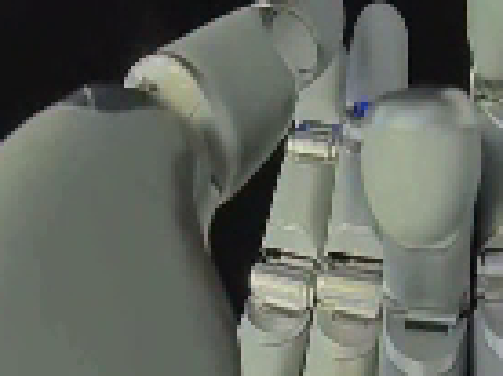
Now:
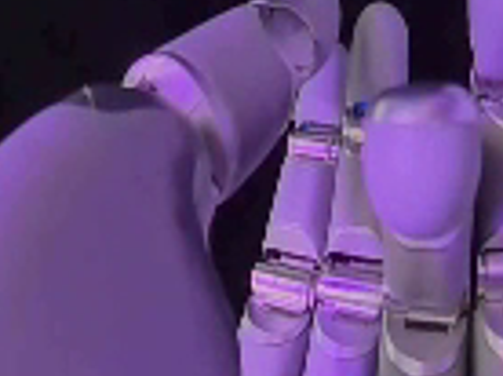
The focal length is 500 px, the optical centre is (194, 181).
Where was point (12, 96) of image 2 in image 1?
[29, 54]
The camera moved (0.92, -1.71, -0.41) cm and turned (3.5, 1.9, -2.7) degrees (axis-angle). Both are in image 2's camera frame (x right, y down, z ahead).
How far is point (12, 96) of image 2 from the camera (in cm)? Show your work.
Match in image 1: (29, 54)
Lens distortion: too large to triangulate
Depth by eye ≈ 68.1 cm
